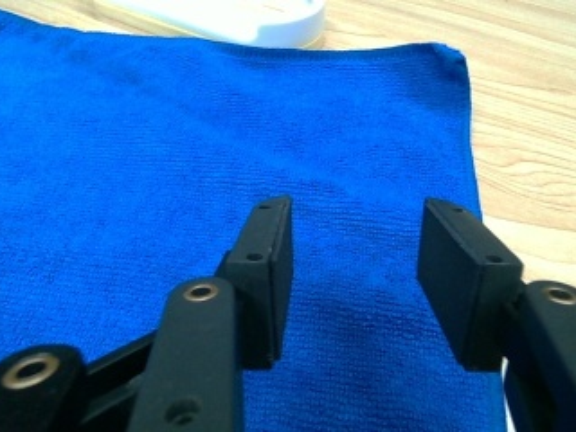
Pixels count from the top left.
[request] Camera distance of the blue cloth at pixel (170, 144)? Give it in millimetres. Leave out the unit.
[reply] 186
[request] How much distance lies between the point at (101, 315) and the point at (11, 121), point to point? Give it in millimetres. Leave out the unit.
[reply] 121
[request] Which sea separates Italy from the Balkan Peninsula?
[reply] The Adriatic Sea
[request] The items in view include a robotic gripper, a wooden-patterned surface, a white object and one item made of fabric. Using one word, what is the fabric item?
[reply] Towel
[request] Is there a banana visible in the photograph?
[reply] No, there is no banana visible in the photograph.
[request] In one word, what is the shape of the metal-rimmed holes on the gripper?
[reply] Circular
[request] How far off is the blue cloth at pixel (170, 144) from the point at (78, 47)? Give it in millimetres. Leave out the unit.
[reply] 100
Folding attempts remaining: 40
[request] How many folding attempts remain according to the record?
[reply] There are 40 folding attempts remaining.
